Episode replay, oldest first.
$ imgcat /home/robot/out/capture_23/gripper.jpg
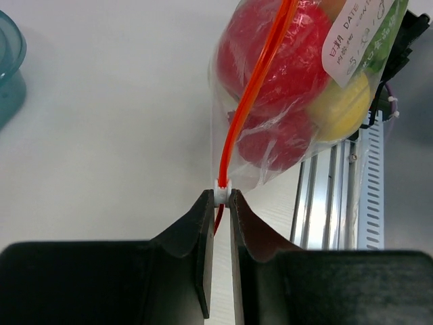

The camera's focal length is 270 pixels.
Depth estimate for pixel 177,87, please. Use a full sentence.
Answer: Seen from the camera, pixel 177,87 lies at a depth of 404 millimeters.
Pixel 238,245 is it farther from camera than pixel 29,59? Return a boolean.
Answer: false
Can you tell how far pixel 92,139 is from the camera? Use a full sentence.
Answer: Pixel 92,139 lies at roughly 349 millimeters from the camera.
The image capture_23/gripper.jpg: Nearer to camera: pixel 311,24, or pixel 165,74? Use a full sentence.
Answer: Comparing how far pixel 311,24 and pixel 165,74 are from the camera, the nearer is pixel 311,24.
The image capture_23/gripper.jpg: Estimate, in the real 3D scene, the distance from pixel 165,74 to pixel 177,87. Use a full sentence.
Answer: The Euclidean distance from pixel 165,74 to pixel 177,87 measures 31 millimeters.
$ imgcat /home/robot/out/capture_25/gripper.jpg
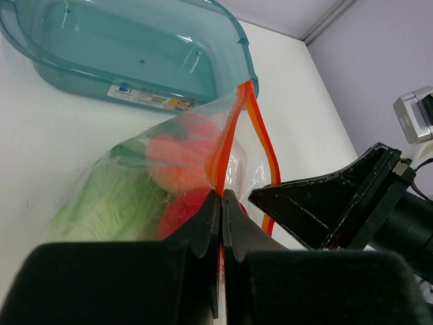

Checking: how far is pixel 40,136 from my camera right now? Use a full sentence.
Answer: Pixel 40,136 sits 324 millimeters from the camera.
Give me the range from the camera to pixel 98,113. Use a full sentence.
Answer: The range from the camera to pixel 98,113 is 377 millimeters.
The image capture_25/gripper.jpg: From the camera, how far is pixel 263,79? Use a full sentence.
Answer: The scene depth at pixel 263,79 is 635 millimeters.
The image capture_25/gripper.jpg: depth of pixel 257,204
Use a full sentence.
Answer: Pixel 257,204 has a depth from the camera of 238 millimeters.
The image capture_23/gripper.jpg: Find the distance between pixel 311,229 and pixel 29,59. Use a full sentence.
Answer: Going straight from pixel 311,229 to pixel 29,59 covers 467 millimeters.
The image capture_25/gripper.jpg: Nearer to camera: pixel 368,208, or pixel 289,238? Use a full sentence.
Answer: Of pixel 368,208 and pixel 289,238, the camera is closer to pixel 368,208.
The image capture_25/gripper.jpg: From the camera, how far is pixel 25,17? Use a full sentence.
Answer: The camera is separated from pixel 25,17 by 323 millimeters.
